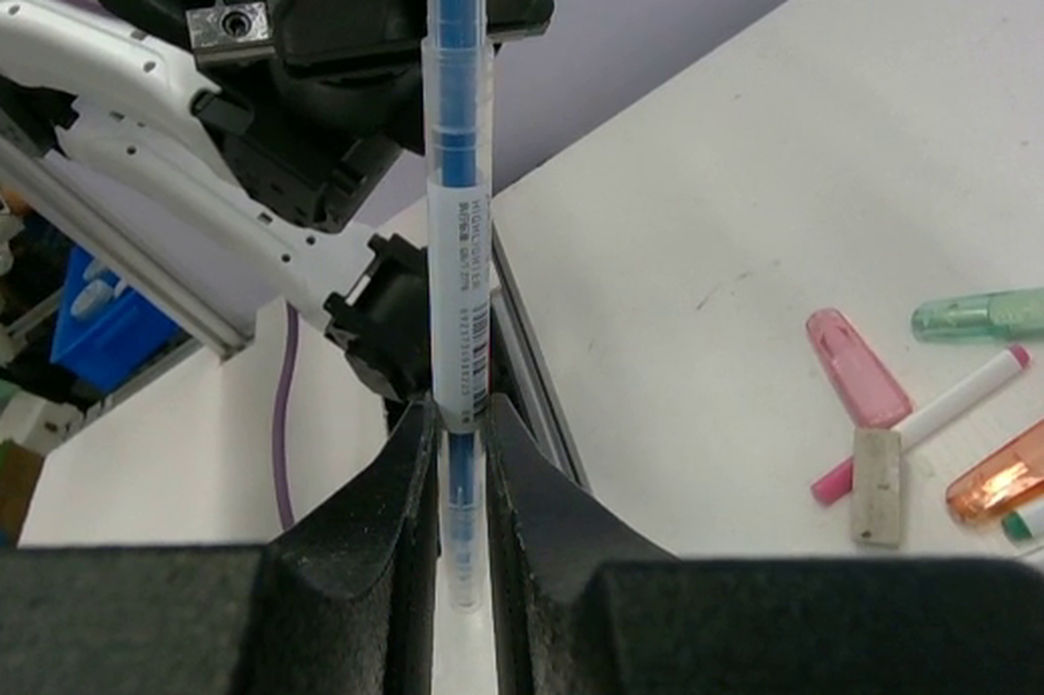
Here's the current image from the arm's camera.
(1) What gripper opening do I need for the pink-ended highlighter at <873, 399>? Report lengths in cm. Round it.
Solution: 3
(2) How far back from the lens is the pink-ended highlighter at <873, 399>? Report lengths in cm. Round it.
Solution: 40
